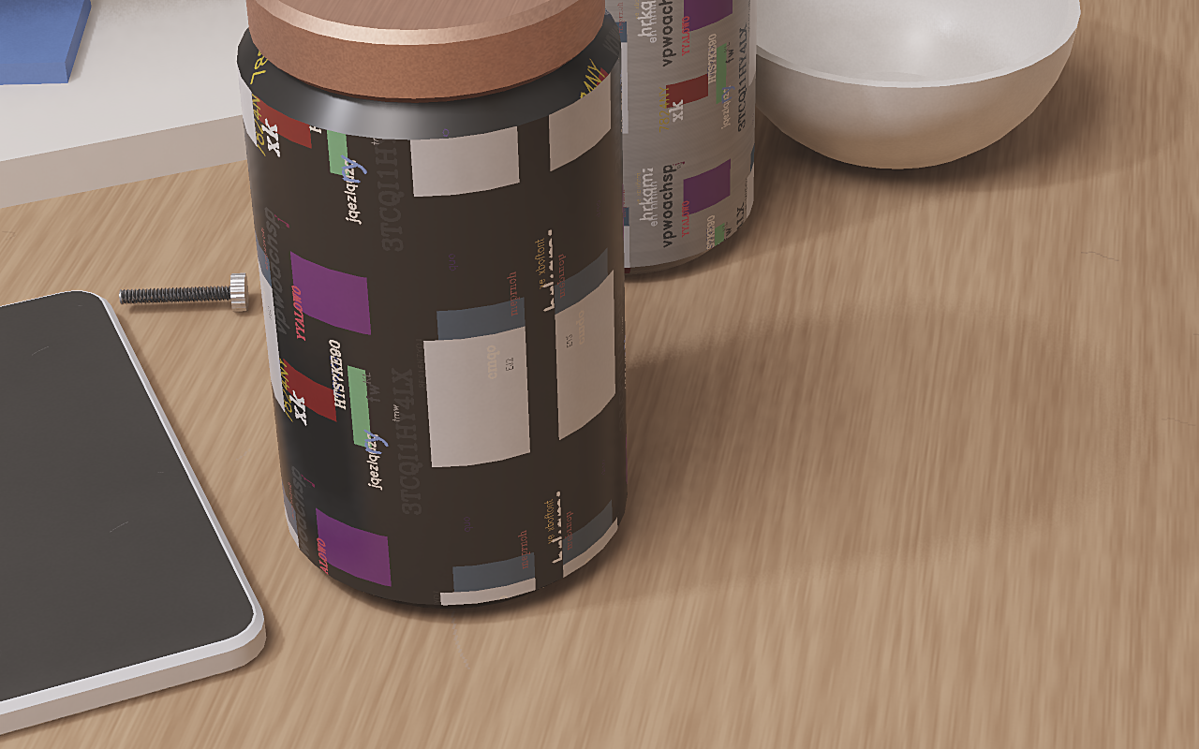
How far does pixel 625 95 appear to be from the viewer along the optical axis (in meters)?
0.62

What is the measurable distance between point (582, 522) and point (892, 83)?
0.557 feet

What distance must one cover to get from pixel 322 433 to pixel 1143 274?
23.3 cm

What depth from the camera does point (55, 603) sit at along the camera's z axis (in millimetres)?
545

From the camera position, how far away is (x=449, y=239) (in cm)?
49.6

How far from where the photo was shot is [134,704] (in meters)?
0.53

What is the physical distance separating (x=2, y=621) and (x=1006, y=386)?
0.778 ft

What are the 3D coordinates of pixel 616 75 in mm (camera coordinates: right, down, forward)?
(3, -58, 509)

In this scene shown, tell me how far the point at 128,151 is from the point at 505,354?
220 mm

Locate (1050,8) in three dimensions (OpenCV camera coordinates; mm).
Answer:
(122, -99, 710)

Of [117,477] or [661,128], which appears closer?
[117,477]

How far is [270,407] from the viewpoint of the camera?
61.6 cm

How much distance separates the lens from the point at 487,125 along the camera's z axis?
0.48 m

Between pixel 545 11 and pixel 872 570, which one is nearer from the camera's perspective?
pixel 545 11

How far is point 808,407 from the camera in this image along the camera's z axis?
61.3cm

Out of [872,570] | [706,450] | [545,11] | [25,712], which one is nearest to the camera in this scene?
[545,11]

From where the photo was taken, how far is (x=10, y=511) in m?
0.57

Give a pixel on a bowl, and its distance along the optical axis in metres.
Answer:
(909, 55), 0.739 metres
